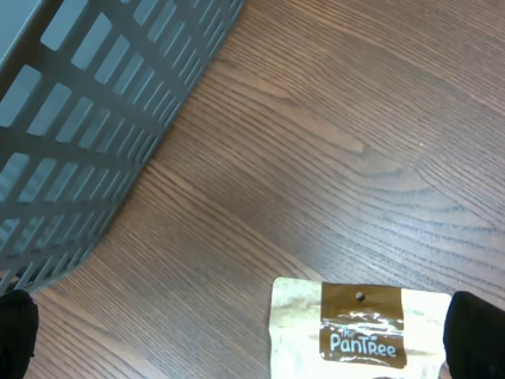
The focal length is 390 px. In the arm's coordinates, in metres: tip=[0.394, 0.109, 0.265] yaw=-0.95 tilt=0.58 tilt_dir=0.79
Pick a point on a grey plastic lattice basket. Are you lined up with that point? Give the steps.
Grey plastic lattice basket: pixel (32, 61)
Where the gripper would land: (267, 244)
Error right in the image ≈ -0.079 m
Error up in the image ≈ 0.080 m
Image right, in the arm's axes = (cos(yaw), sin(yaw)) = (cos(-0.95), sin(-0.95)) = (0.582, -0.813)
Image up, in the arm's axes = (-sin(yaw), cos(yaw)) = (0.813, 0.582)
Move = error right * image right + error up * image up = -0.079 * (0.582, -0.813) + 0.080 * (0.813, 0.582) = (0.019, 0.111) m
Target = tip + move = (0.394, 0.109) + (0.019, 0.111) = (0.413, 0.220) m
Length of the move = sqrt(0.019^2 + 0.111^2) = 0.113 m
Lined up (within 0.02 m)? 0.113 >= 0.02, so no
